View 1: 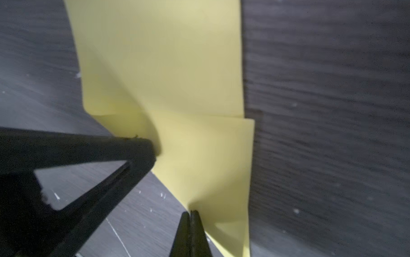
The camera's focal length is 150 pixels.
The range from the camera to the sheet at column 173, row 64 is 2.7 inches.
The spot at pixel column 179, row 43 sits 2.6 inches from the camera.
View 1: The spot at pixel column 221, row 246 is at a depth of 3.9 inches.
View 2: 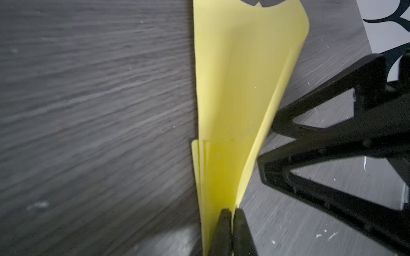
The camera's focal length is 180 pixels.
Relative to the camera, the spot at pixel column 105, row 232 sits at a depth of 2.9 inches.
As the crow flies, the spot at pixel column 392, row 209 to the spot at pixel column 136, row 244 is 4.2 inches.
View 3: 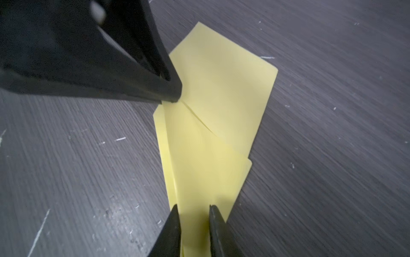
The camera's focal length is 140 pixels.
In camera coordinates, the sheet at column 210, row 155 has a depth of 4.8 inches.
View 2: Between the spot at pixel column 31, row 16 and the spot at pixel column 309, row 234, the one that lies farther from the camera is the spot at pixel column 309, row 234.
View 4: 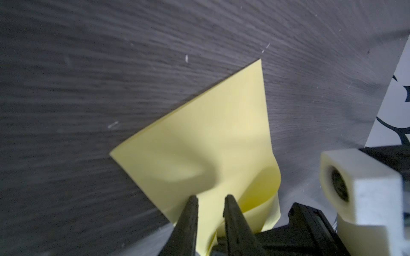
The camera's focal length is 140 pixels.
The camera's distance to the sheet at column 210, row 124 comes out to 3.4 inches.
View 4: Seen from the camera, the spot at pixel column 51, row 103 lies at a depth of 1.9 inches.
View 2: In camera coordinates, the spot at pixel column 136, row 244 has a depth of 3.1 inches.
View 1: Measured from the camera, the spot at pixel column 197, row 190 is 3.5 inches away.
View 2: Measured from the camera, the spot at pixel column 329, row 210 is 3.1 inches away.
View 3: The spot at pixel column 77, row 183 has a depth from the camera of 4.9 inches.
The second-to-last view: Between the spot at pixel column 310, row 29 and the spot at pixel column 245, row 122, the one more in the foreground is the spot at pixel column 245, row 122.
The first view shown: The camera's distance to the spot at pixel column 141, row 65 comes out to 3.0 inches.
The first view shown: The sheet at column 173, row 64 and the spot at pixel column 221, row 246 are 4.2 inches apart.
